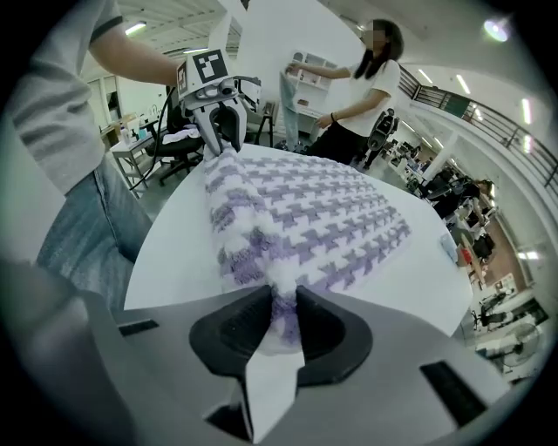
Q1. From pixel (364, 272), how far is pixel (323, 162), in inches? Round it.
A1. 13 inches

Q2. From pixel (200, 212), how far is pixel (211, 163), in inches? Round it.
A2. 4 inches

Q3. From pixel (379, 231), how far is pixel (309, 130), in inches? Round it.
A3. 163 inches

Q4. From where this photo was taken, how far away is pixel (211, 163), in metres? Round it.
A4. 0.21 metres

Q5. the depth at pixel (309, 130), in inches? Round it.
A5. 130 inches

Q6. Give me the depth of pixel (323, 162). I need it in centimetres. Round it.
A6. 39 centimetres

